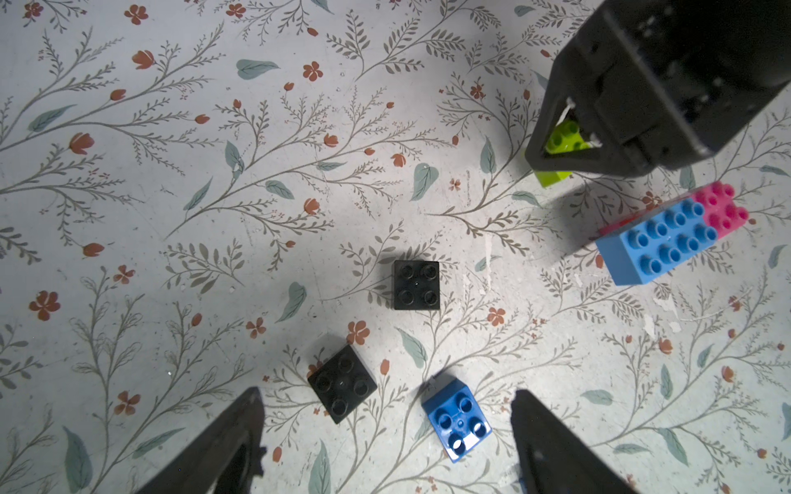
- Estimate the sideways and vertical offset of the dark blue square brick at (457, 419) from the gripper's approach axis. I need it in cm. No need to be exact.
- Shift 4 centimeters to the right and 8 centimeters down.
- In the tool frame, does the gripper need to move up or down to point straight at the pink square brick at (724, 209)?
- In the end effector's frame, the vertical direction toward the pink square brick at (724, 209) is up.
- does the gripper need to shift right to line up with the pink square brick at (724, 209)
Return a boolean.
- true
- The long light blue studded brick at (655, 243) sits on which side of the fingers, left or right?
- Right!
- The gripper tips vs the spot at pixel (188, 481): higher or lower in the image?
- In the image, the gripper tips appear higher than the spot at pixel (188, 481).
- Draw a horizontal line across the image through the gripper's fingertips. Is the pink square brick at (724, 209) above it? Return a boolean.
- True.
